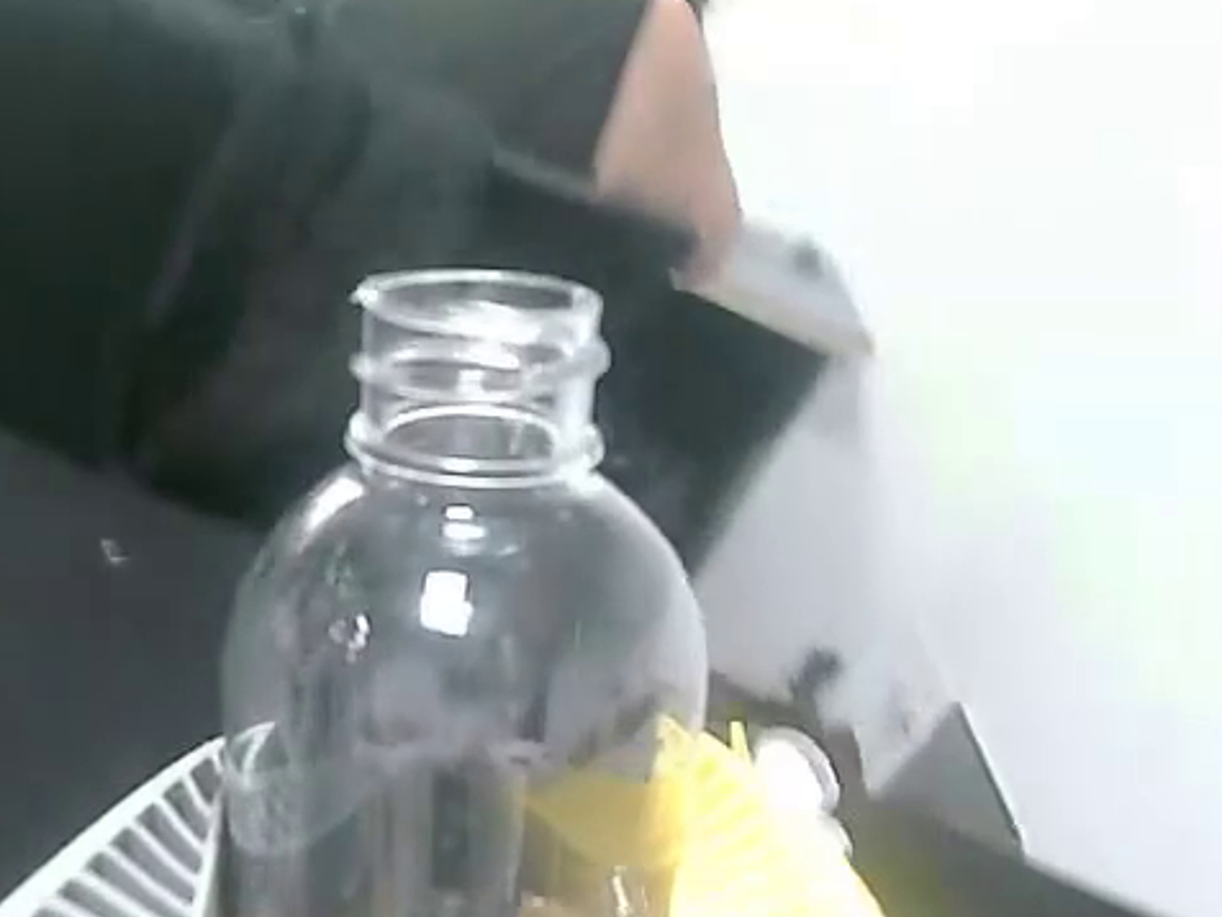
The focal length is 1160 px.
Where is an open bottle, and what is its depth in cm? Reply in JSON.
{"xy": [455, 604], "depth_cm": 9.2}
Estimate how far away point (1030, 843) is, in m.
1.306
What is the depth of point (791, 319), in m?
1.679
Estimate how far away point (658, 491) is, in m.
1.916
